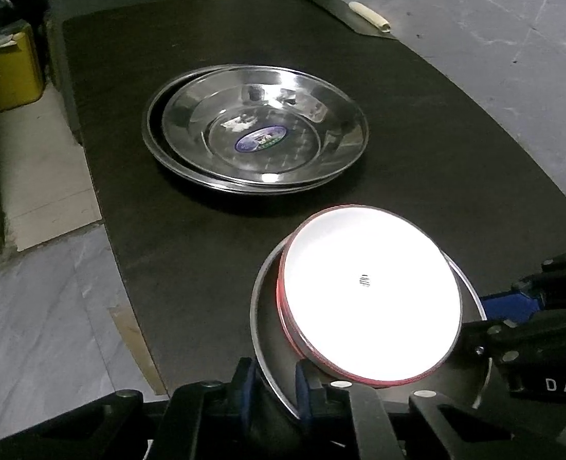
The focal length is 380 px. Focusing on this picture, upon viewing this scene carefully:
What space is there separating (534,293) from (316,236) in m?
0.12

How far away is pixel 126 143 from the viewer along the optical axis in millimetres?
288

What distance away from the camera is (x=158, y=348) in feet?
0.64

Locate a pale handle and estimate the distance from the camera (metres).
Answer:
(370, 16), 0.554 metres

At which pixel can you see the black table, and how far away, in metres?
[452, 153], 0.368 metres

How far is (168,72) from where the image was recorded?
1.192 feet

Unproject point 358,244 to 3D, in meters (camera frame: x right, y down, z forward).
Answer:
(0.034, 0.006, 0.171)

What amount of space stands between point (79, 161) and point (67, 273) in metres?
0.47

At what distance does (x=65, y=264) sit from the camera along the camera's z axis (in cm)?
99.6

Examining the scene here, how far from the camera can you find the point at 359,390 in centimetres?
9.7

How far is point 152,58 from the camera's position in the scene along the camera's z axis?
378 mm

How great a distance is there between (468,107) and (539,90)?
103 millimetres

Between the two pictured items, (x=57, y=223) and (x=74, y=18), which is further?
(x=57, y=223)

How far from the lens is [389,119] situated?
1.241 ft

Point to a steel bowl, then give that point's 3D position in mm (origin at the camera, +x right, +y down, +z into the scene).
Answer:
(267, 318), at (-6, 37, 159)

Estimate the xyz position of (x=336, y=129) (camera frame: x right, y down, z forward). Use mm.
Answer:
(44, -82, 304)

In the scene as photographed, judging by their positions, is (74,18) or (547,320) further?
(74,18)

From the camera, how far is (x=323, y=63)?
431mm

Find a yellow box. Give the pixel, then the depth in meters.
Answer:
(0, 71), 1.166 meters

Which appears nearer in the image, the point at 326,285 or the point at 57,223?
the point at 326,285

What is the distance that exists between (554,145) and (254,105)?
0.37 meters
